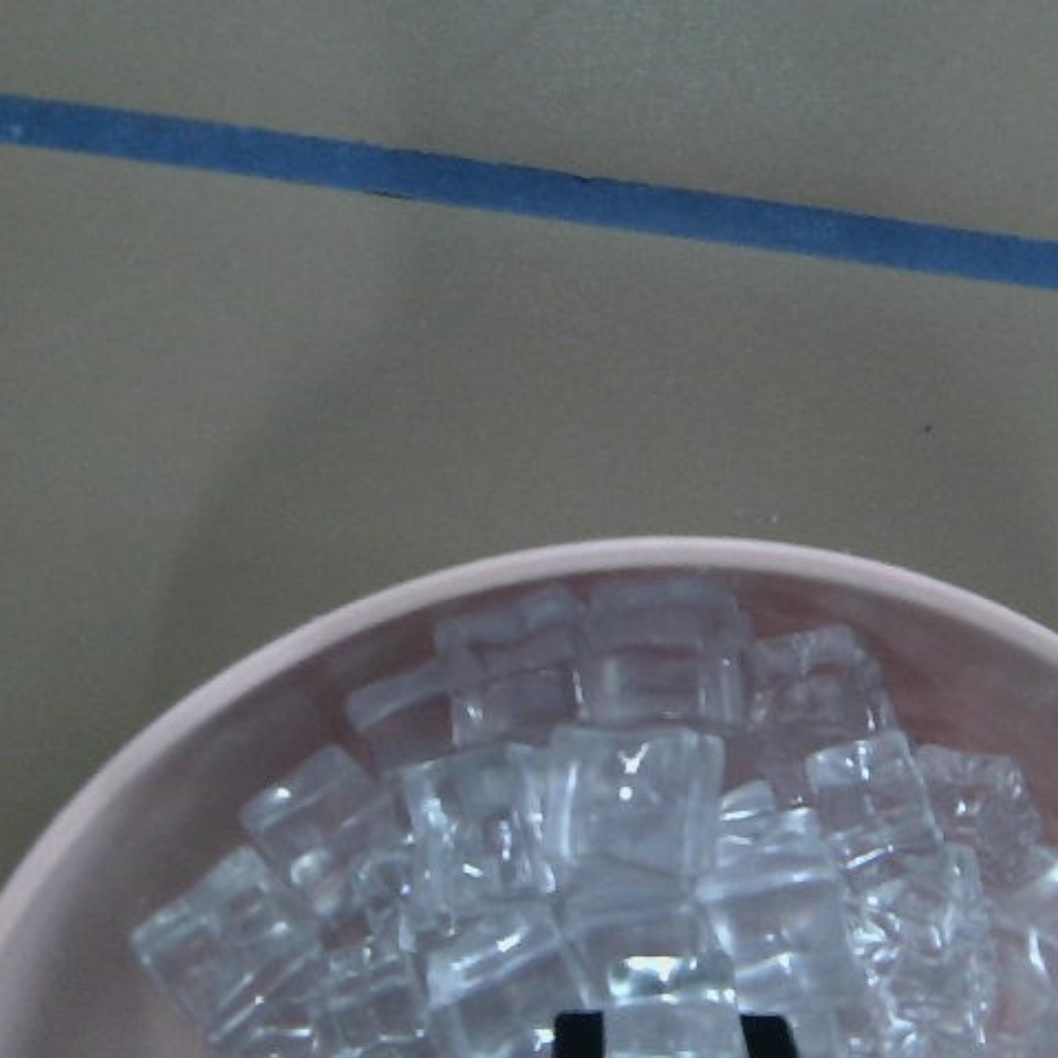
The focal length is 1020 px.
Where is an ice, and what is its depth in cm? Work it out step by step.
Pixel: (633, 794)
Edge pixels: (548, 796), (718, 802)
Size in pixels = √((718 − 548)² + (802 − 796)²) = 170 px
True size ≈ 2.8 cm
Depth = focal length × true size / size in pixels = 1020 × 2.8 / 170 = 16.8 cm
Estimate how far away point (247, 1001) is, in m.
0.181
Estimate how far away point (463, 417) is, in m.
0.221
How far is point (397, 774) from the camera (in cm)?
17.3
